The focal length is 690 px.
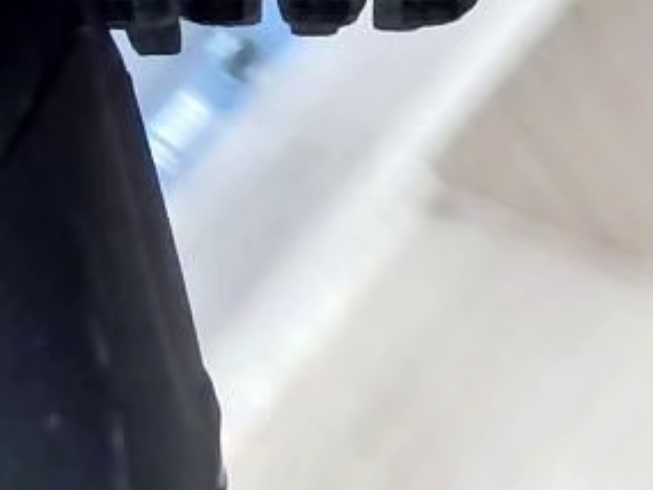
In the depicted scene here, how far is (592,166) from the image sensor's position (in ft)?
1.627

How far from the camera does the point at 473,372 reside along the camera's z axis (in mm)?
603

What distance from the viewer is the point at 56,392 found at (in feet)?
0.170

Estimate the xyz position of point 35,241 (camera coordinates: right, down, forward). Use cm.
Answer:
(-2.1, 0.0, 4.9)

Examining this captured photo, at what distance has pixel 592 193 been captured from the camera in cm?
52.9

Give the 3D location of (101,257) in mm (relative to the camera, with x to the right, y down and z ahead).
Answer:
(-18, 1, 55)

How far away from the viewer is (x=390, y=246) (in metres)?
0.682

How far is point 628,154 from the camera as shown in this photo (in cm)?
46.5

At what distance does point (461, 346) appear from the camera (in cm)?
61.5

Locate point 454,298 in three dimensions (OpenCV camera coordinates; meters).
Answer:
(0.109, 0.045, 0.637)

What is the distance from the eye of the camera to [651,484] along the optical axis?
530 mm

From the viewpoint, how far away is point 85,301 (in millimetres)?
53
